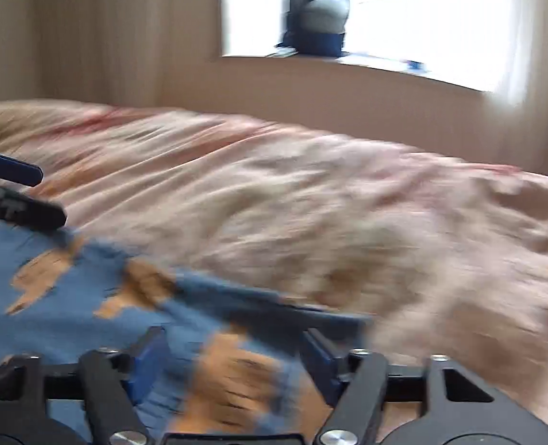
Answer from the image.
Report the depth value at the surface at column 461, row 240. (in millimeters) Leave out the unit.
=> 265
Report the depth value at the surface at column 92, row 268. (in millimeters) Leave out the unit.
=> 250
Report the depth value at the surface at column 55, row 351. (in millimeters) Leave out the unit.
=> 181
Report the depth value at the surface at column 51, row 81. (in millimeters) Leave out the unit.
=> 1943
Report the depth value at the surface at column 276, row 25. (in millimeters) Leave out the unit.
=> 1860
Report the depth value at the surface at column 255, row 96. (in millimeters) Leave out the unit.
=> 1691
